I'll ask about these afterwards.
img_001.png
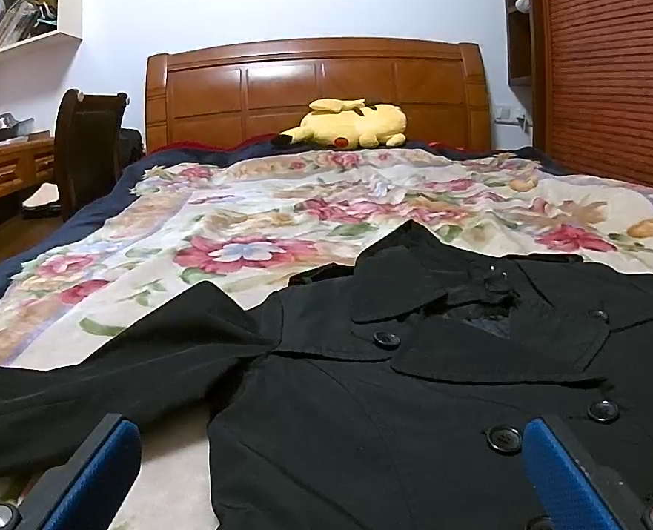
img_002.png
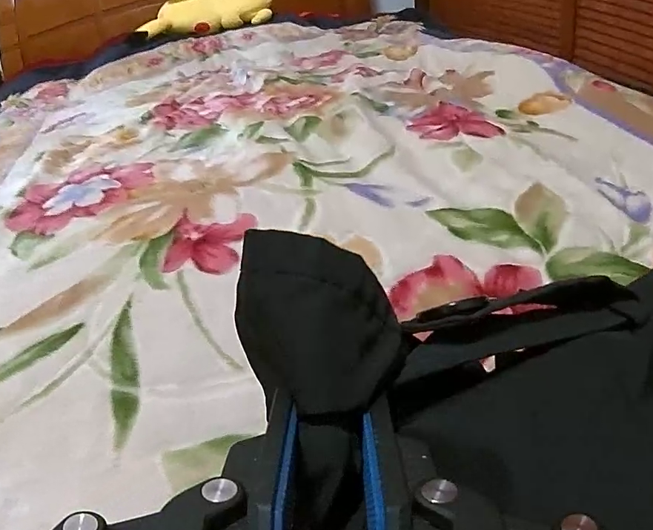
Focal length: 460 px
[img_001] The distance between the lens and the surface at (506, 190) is 104.2 centimetres.
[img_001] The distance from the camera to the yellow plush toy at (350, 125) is 158.1 centimetres.
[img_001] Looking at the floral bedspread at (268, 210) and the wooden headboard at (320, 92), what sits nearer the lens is the floral bedspread.
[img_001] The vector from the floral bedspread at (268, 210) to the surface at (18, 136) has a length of 162.3 centimetres.
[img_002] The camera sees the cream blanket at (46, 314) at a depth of 33.6 centimetres.
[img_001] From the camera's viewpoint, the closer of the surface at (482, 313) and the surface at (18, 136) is the surface at (482, 313).
